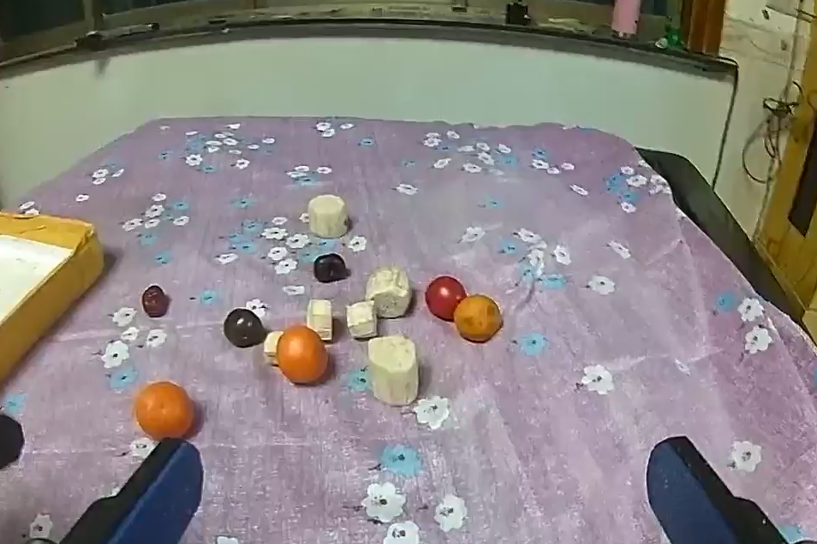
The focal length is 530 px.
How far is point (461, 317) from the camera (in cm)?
34.1
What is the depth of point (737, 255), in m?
0.47
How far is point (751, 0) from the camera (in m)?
1.00
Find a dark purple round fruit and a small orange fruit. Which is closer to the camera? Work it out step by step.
Dark purple round fruit: pixel (246, 328), depth ≈ 33.2 cm
Small orange fruit: pixel (302, 356), depth ≈ 29.8 cm
Depths: 29.8 < 33.2
Answer: small orange fruit
